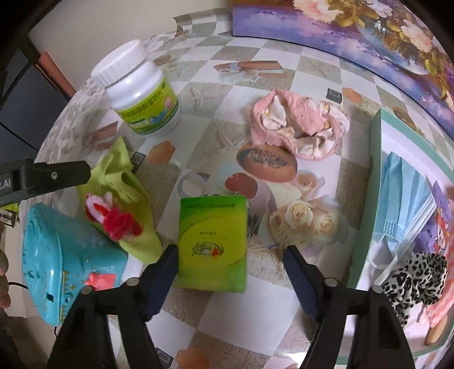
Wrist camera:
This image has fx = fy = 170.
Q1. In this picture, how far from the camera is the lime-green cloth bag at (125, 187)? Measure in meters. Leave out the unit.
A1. 0.12

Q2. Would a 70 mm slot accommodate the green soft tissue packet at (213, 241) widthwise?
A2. Yes

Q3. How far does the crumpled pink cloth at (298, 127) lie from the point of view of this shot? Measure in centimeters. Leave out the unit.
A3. 12

